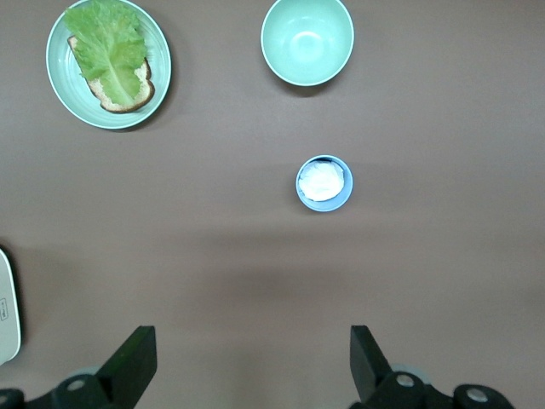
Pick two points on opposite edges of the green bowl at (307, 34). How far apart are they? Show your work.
Real size ≈ 13.5 cm
Edges: (261, 43), (352, 43)
Size in pixels = 352 - 261 = 91 px
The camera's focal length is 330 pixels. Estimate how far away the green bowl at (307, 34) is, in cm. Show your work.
Distance = focal length × real size / size in pixels = 330 × 13.5 / 91 = 49.0 cm
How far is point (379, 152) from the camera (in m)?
0.551
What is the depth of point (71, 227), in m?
0.589
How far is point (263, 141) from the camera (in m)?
0.554
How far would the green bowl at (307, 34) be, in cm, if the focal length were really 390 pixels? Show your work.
Distance = focal length × real size / size in pixels = 390 × 13.5 / 91 = 57.9 cm
